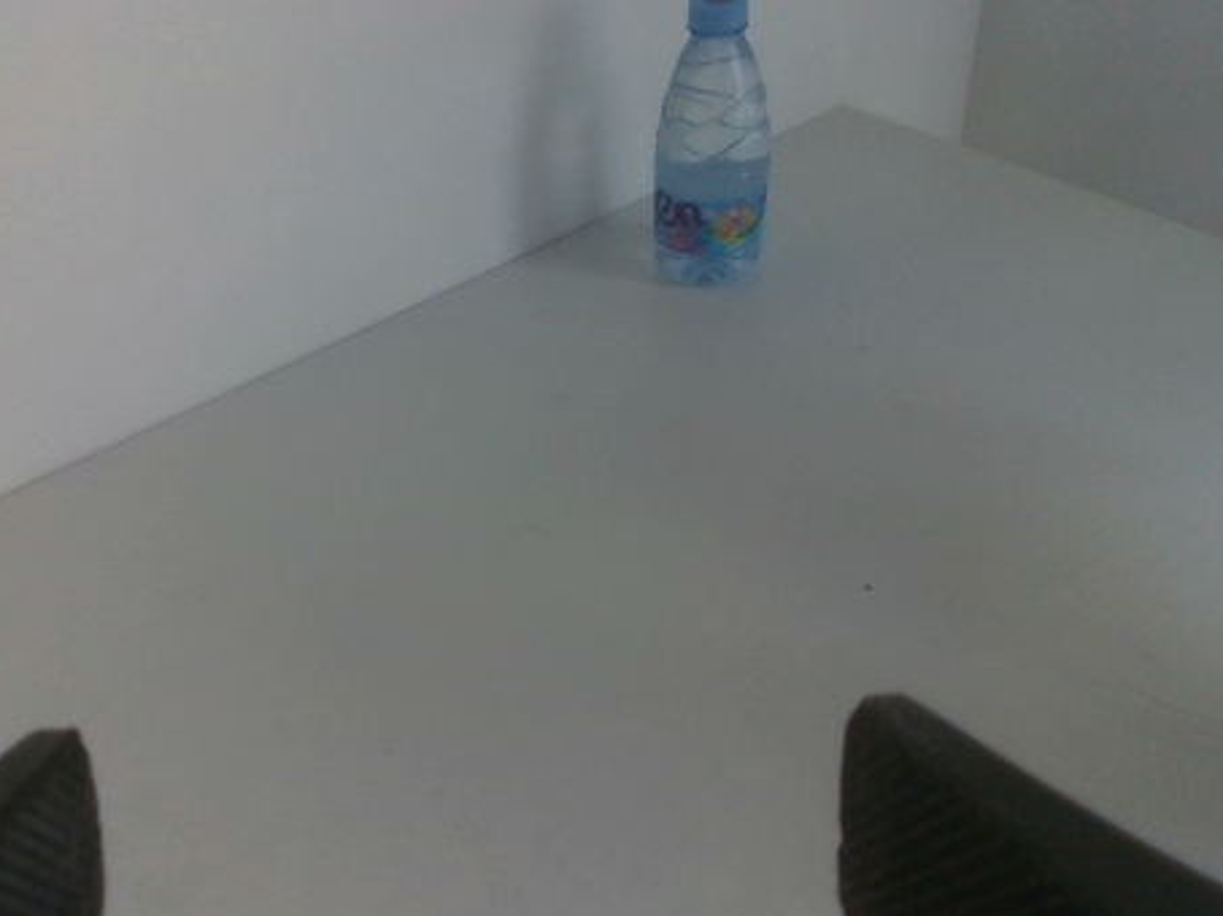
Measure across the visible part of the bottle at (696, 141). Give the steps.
True span ~ 6.3 cm
Edge pixels: (657, 140), (767, 145)
Span in the image = sqrt((767 - 657)**2 + (145 - 140)**2) = 110 px
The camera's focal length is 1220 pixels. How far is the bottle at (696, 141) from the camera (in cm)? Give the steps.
Depth = focal length * true span / span in the image = 1220 * 6.3 / 110 = 69.9 cm
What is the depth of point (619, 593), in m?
0.564
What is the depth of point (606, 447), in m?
0.647
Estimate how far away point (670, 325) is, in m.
0.729
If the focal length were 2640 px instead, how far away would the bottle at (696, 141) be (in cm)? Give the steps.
Depth = focal length * true span / span in the image = 2640 * 6.3 / 110 = 151.2 cm
